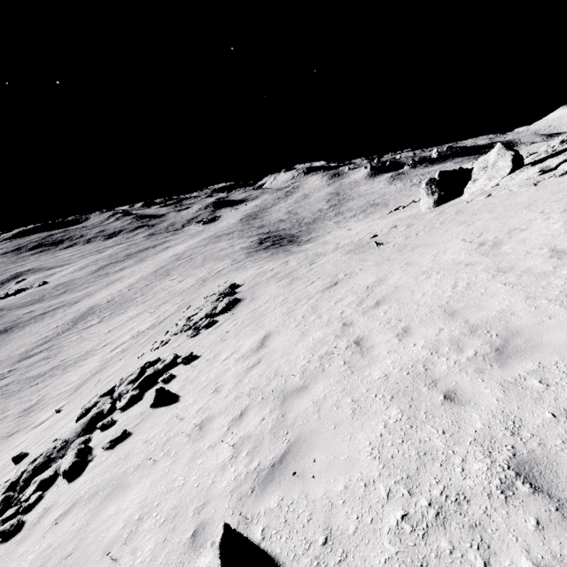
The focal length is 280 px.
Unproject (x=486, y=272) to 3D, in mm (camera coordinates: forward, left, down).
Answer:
(7648, -5485, -299)

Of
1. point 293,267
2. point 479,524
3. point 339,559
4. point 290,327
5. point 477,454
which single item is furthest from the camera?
point 293,267

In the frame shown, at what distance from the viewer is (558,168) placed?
13.8m

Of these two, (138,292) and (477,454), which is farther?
(138,292)

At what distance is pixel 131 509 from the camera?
5.21 metres

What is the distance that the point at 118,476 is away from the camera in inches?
255

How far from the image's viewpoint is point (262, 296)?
53.6 ft

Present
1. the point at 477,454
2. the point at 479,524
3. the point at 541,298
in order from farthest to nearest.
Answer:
the point at 541,298 → the point at 477,454 → the point at 479,524

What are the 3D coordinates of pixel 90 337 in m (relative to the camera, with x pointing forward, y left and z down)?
(29.52, 20.06, 5.67)

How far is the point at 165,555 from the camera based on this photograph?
158 inches

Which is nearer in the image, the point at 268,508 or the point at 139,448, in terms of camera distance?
the point at 268,508

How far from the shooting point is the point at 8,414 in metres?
19.4

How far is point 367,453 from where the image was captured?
3988 mm

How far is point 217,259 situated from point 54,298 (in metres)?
43.4

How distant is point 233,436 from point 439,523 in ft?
13.0

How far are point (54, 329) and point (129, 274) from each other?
91.0 ft

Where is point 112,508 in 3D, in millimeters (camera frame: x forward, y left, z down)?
(5492, 3304, 4368)

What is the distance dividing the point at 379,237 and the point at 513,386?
1735 cm

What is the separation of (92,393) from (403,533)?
19119 mm

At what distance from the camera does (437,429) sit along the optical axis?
3889 millimetres

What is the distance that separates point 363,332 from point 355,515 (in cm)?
452

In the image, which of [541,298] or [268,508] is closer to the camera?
[268,508]

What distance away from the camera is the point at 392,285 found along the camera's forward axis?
9820 millimetres
